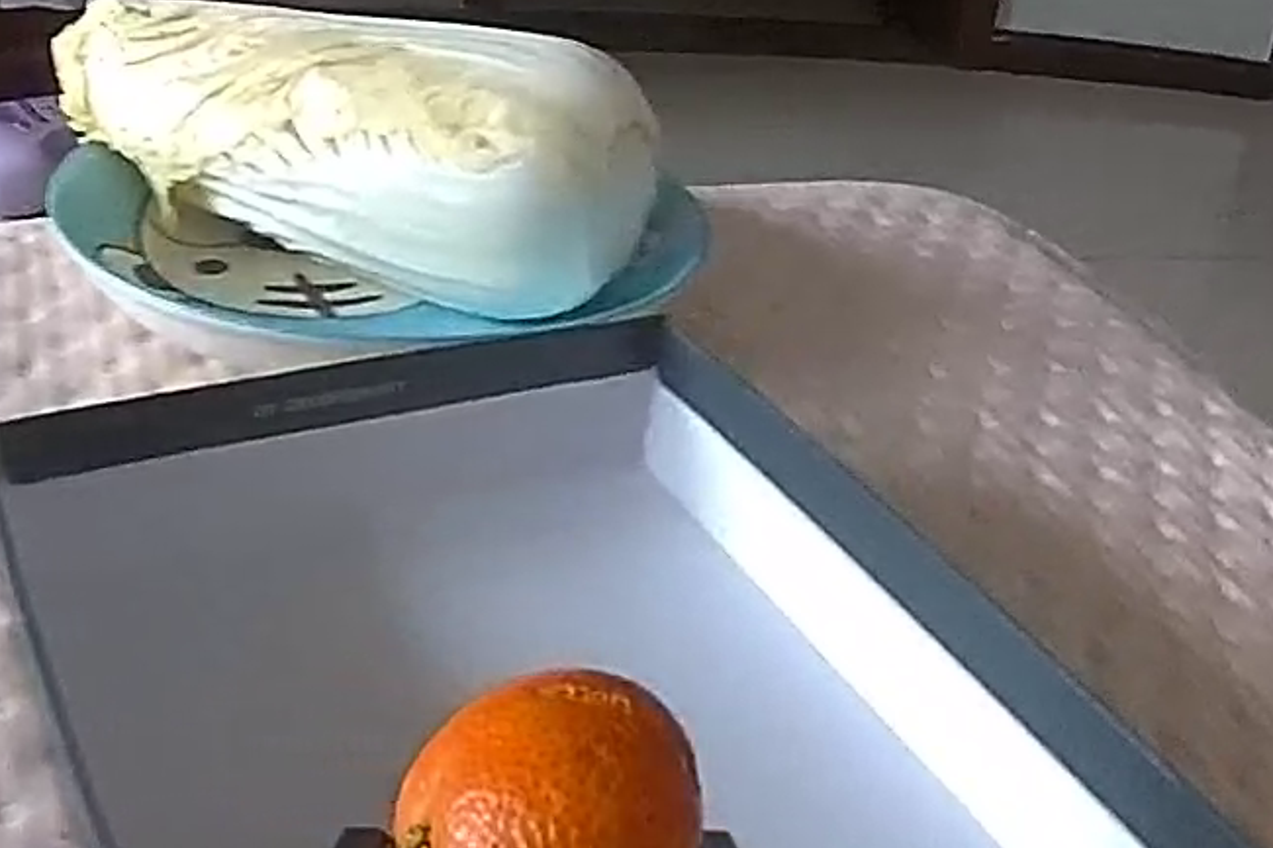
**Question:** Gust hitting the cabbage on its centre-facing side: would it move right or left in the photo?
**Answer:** left

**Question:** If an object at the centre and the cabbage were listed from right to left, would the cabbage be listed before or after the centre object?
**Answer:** after

